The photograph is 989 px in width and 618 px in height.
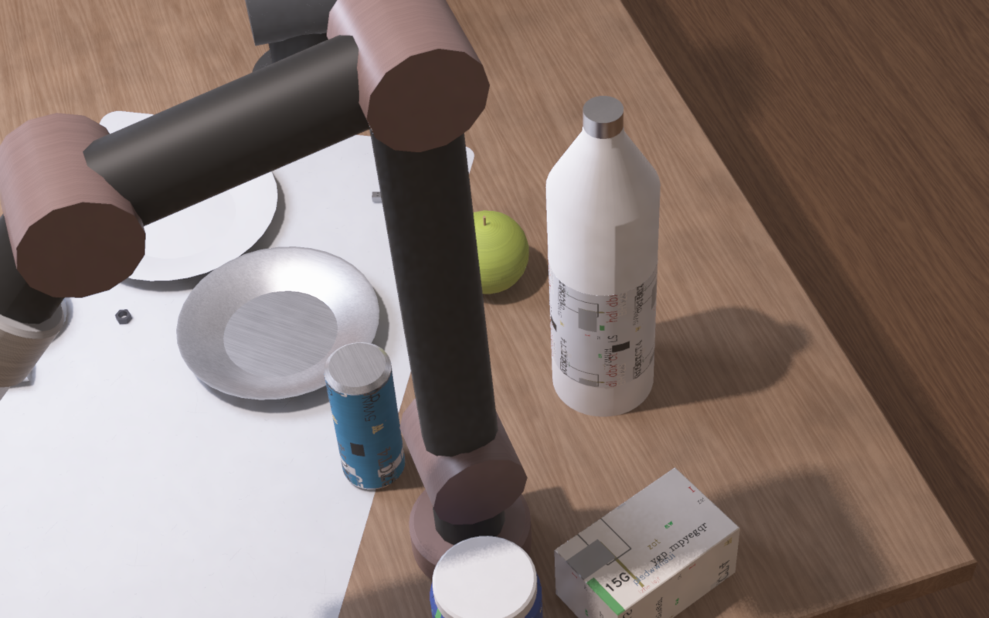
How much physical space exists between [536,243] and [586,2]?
36.2 cm

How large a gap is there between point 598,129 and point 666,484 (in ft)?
0.940

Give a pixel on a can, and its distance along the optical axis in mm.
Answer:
(365, 415), 1329 mm

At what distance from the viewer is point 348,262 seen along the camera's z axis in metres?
1.583

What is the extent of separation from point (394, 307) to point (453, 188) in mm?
513

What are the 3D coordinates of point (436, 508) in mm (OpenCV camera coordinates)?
(-42, 147, 1247)

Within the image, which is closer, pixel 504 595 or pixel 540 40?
pixel 504 595

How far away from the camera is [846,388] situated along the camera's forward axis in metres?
1.456

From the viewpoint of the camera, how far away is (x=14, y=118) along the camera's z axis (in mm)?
1741

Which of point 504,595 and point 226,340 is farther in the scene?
point 226,340

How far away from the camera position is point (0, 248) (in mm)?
976

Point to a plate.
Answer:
[274, 321]

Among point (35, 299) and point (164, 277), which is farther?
point (164, 277)

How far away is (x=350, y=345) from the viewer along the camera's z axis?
1337 mm

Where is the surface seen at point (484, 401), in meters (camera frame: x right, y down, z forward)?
(-0.007, 0.066, 1.203)

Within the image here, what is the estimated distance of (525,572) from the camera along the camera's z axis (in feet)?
3.929

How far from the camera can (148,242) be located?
5.270 ft

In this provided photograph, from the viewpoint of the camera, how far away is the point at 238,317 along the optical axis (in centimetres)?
153.7

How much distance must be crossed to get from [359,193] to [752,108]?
1344mm
